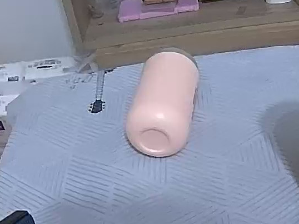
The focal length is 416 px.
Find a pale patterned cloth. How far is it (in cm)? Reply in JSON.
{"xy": [187, 220], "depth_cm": 32.1}
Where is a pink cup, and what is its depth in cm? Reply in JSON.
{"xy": [163, 104], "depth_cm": 36.2}
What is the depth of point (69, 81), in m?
0.521
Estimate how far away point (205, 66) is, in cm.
50.1
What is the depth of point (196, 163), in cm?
37.2
